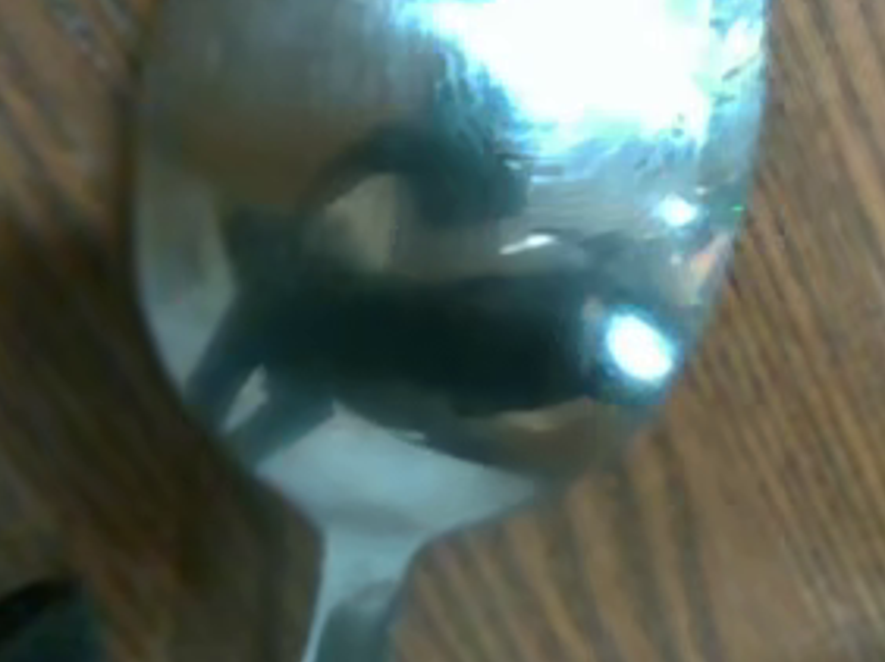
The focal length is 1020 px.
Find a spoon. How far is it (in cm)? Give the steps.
Location: (453, 58)
Edges: (139, 266), (720, 266)
Span in the image = 720 - 139 = 581 px
Physical span ≈ 4.6 cm
Depth = focal length * physical span / span in the image = 1020 * 4.6 / 581 = 8.1 cm
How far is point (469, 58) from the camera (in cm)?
7.4
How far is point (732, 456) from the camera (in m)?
0.095
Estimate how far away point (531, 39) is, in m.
0.074
